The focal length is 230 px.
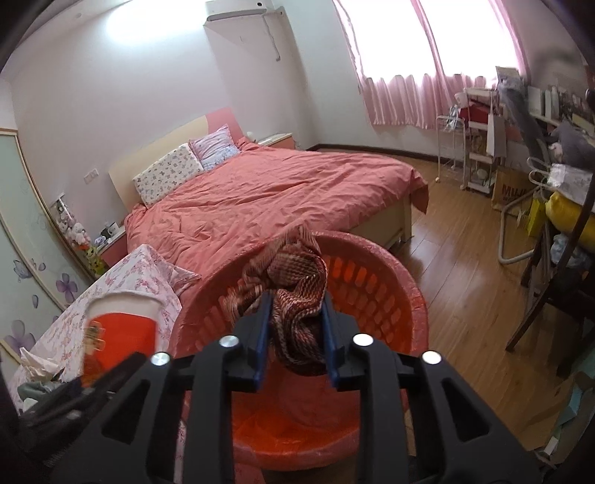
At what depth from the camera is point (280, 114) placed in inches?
104.30

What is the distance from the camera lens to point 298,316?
3.94 inches

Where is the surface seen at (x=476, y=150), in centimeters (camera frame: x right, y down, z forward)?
(137.8, -71.1, 123.6)

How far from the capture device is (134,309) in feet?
0.912

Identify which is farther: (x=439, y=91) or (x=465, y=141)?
(x=439, y=91)

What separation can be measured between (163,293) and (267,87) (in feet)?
9.492

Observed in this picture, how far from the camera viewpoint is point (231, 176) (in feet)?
5.312

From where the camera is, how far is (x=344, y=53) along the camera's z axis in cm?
186.1

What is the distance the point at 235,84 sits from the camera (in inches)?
84.86

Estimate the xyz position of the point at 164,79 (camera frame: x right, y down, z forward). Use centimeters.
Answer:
(-140.5, -175.3, 165.9)

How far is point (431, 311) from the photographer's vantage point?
865mm

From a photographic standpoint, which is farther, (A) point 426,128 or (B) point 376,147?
(B) point 376,147

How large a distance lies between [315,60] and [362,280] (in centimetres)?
302.0

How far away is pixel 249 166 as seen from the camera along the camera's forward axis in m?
1.668

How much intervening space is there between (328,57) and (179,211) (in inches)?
94.25

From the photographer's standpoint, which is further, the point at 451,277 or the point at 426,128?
the point at 426,128

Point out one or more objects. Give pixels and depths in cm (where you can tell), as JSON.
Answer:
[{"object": "crumpled brown-red woven cloth", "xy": [297, 294], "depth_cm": 11.0}, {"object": "cup", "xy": [119, 331]}, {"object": "open orange basket", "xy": [380, 290], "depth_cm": 25.5}, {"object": "salmon cover", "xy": [268, 193], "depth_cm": 112.5}]

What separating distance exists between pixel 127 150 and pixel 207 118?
936mm
